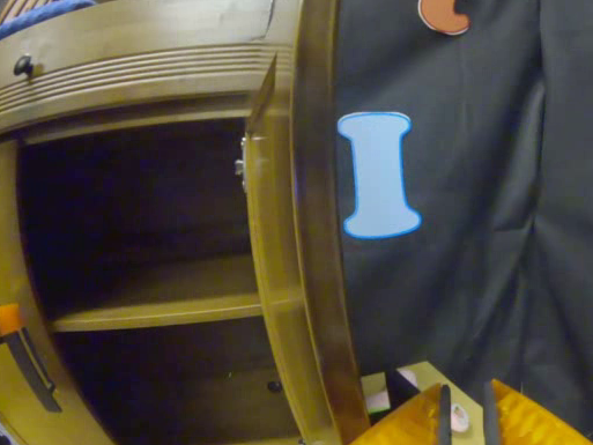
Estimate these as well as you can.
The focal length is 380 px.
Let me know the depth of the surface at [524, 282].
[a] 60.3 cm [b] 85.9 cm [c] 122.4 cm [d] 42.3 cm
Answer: [b] 85.9 cm
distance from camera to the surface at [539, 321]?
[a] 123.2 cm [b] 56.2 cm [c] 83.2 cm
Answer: [c] 83.2 cm
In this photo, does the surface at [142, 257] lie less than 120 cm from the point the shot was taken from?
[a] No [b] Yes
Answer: [b] Yes
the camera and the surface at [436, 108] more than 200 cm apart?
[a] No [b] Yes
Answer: [a] No
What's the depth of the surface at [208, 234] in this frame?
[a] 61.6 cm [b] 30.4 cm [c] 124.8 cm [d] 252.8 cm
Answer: [a] 61.6 cm
